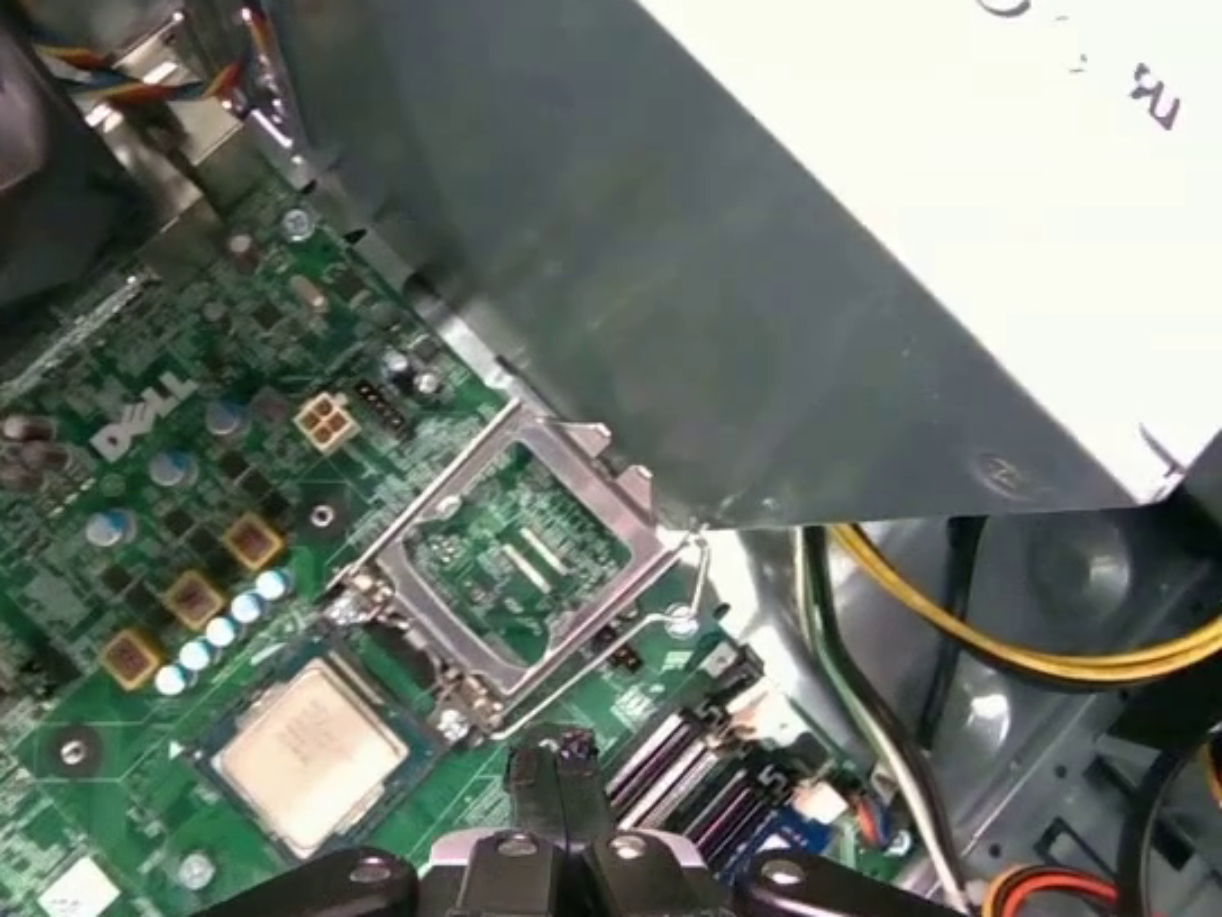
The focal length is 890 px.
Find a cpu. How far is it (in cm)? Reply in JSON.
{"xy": [306, 747], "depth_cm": 19.6}
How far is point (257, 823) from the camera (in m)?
0.197
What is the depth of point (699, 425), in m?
0.149
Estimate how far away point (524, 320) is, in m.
0.185
